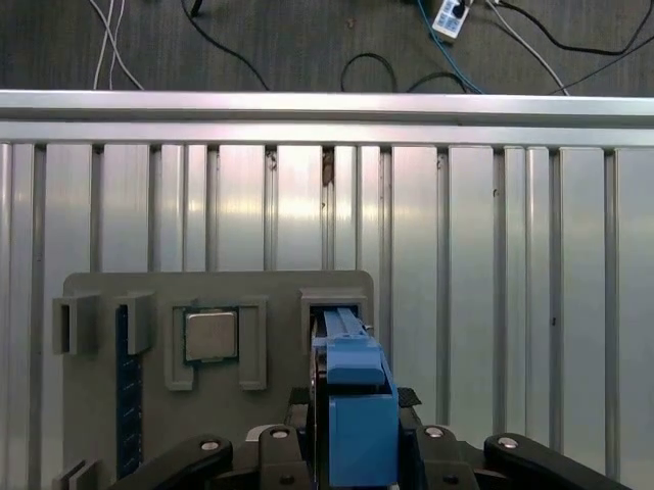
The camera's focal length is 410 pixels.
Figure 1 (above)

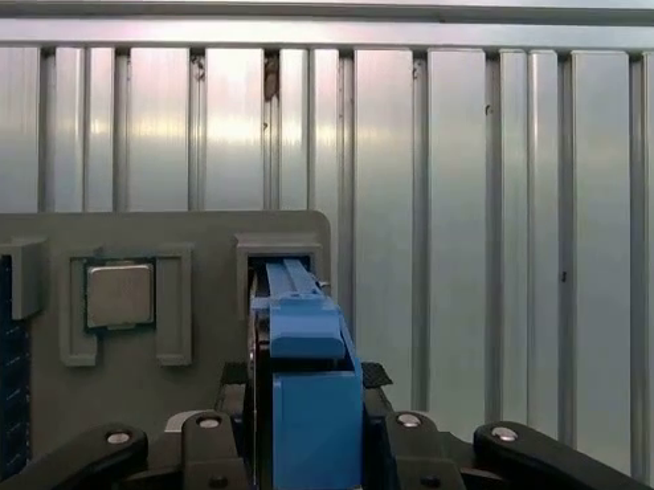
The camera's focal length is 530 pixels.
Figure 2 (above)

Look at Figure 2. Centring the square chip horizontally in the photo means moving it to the right.
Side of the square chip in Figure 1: left.
